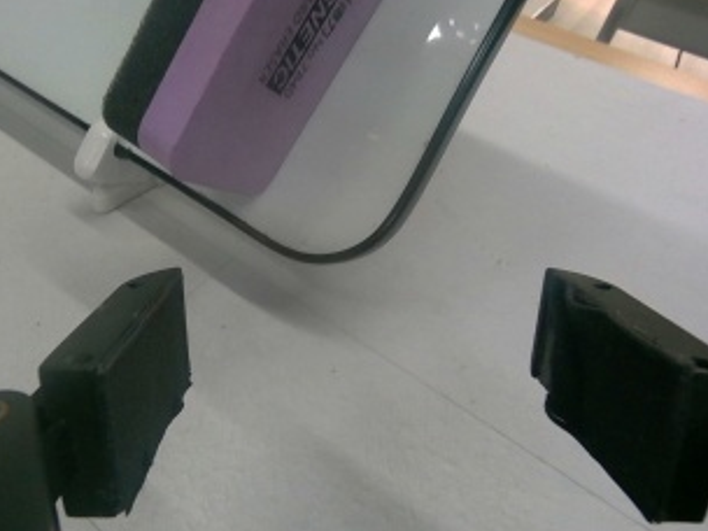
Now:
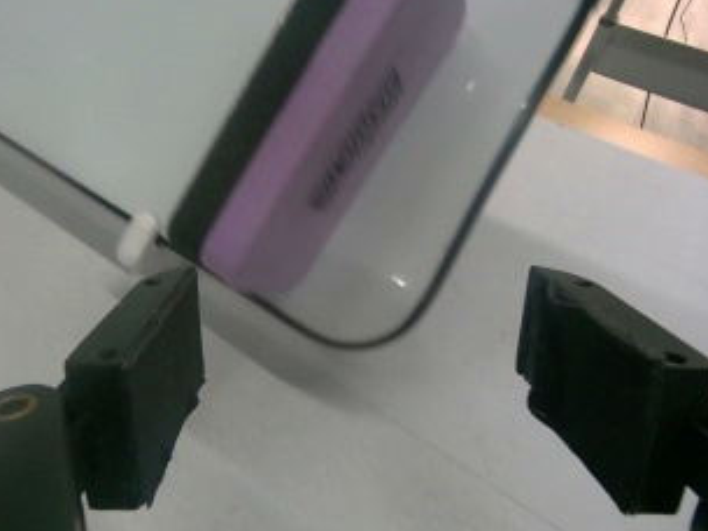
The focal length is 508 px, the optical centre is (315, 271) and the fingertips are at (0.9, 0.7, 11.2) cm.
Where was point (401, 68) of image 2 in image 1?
out of view
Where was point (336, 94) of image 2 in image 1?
out of view
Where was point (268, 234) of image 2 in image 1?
[214, 113]
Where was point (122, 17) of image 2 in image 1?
out of view
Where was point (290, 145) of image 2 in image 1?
[235, 4]
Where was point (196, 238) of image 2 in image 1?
[134, 121]
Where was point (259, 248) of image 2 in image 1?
[203, 129]
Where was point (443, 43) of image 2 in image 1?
out of view
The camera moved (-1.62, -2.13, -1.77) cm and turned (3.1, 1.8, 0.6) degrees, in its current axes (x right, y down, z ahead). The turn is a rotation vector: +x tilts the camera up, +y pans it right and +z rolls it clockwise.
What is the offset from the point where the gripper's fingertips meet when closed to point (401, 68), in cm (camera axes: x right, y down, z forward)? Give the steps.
Same point in image 1: out of view, so can't triangulate
Estimated depth ≈ 15.0 cm
Right of the camera = (x − centre x) × depth / focal length = (401 − 315) × 15.0 / 508 = 2.5 cm
Down from the camera = (y − centre y) × depth / focal length = (68 − 271) × 15.0 / 508 = -6.0 cm
From the fingertips = (right, down, depth) − fingertips = (2.5, -6.0, 15.0) − (0.9, 0.7, 11.2) = (1.6, -6.7, 3.8) cm
If I closed now, would that point be between the fingertips? no
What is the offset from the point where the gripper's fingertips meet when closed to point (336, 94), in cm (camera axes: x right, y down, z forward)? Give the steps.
Same point in image 1: out of view, so can't triangulate
Estimated depth ≈ 13.2 cm
Right of the camera = (x − centre x) × depth / focal length = (336 − 315) × 13.2 / 508 = 0.5 cm
Down from the camera = (y − centre y) × depth / focal length = (94 − 271) × 13.2 / 508 = -4.6 cm
From the fingertips = (right, down, depth) − fingertips = (0.5, -4.6, 13.2) − (0.9, 0.7, 11.2) = (-0.4, -5.3, 2.0) cm
If I closed now, would that point be between the fingertips? no
